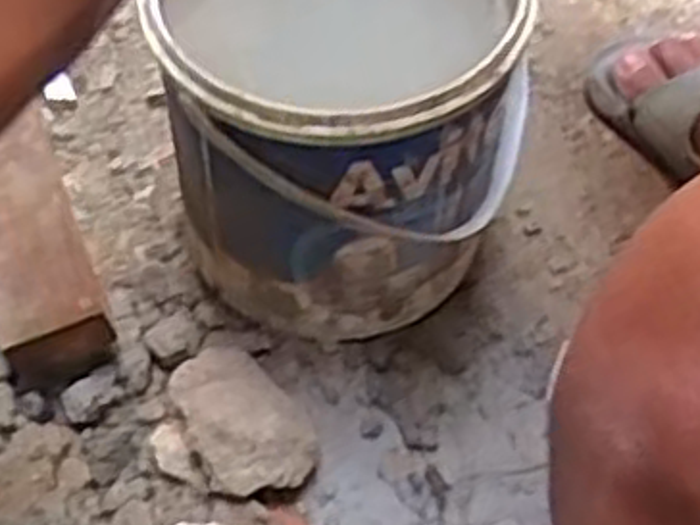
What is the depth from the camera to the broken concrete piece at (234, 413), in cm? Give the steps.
Edges: (208, 347), (279, 492)
Actual span across the line of sight: about 8.6 cm
Span in pixels = sqrt((279 - 208)^2 + (492 - 347)^2) = 161 px
Focal length: about 1210 px
Depth = focal length * actual span / span in pixels = 1210 * 8.6 / 161 = 64.6 cm
